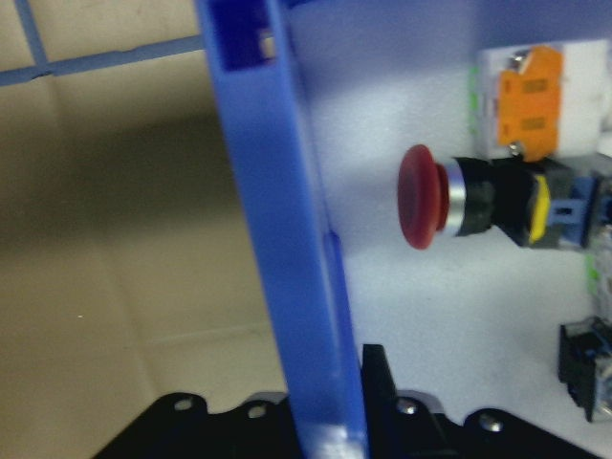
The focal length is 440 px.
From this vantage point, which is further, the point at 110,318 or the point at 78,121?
the point at 110,318

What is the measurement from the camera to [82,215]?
0.34m

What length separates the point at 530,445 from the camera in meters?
0.10

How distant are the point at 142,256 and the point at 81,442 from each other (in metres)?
0.19

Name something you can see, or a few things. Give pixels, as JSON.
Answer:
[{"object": "red mushroom button", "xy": [421, 197]}]

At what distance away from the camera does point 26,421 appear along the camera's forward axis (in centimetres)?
39.5

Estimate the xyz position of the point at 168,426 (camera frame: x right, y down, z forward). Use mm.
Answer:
(-33, 46, 104)

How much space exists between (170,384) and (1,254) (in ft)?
0.57

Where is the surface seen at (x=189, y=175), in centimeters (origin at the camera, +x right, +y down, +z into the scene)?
(-9.0, -4.1, 33.3)

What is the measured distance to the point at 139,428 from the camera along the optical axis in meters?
0.10

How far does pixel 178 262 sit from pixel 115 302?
63 mm

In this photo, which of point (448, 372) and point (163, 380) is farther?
point (163, 380)

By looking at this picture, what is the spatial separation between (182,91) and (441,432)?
0.28 metres

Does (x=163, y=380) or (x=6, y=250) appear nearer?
(x=6, y=250)

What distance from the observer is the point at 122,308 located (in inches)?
14.24

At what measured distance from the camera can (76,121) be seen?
0.32m

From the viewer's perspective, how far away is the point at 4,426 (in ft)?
1.30

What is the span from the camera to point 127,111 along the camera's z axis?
31.3cm
